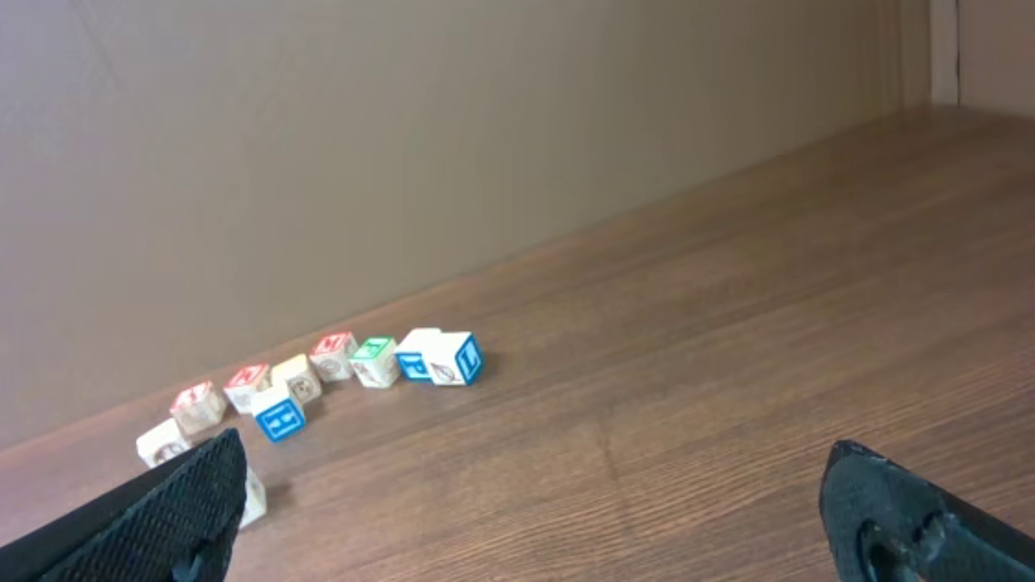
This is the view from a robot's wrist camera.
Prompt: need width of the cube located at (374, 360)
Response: About 3.8cm.

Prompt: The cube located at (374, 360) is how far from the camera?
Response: About 48.1cm.

